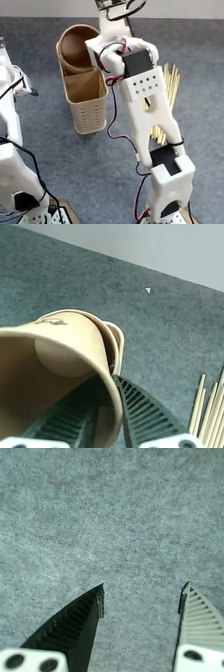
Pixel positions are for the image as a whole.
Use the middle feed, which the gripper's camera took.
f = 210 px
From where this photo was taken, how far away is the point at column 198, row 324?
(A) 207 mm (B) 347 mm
(B)
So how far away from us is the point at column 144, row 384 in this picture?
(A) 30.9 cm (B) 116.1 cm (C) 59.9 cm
(A)
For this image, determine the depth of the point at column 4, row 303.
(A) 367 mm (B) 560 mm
(A)
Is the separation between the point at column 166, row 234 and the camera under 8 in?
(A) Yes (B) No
(B)
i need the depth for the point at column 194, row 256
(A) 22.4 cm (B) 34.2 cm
(B)
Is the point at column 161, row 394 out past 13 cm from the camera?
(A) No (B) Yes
(B)
